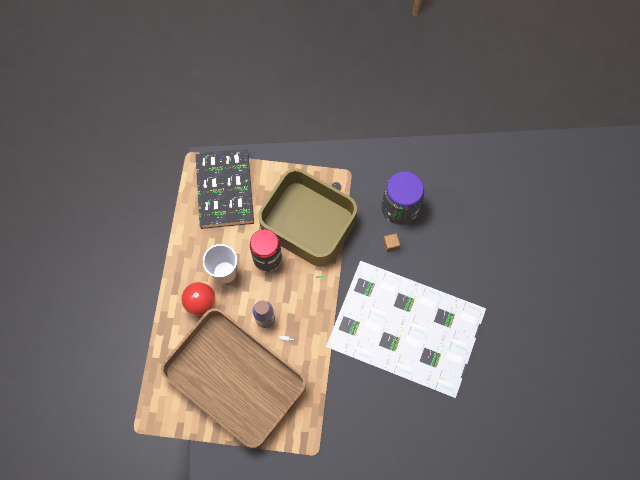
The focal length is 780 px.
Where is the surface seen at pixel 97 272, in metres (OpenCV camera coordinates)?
(-0.707, 0.103, 2.480)

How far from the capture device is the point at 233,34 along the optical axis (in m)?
2.75

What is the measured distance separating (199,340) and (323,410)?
0.31 metres

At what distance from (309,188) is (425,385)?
0.52 m

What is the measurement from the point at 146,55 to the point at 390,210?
54.54 inches

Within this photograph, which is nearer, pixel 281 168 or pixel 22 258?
pixel 281 168

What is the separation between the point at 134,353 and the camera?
2.40m

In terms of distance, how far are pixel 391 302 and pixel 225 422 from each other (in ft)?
1.45

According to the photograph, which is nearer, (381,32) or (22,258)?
(22,258)

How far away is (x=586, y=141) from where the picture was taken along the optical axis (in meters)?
1.85

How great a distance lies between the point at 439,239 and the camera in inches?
69.93

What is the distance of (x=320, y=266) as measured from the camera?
175.2 cm

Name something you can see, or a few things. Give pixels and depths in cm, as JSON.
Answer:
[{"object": "bin", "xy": [308, 216], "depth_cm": 178.6}, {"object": "tray", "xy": [234, 378], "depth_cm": 167.1}]

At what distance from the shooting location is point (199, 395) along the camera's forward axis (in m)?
1.66

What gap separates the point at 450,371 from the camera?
168.0cm

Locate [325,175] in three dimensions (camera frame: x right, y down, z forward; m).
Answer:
(0.013, -0.151, 1.821)

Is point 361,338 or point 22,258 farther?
point 22,258

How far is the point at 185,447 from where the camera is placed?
2314 mm
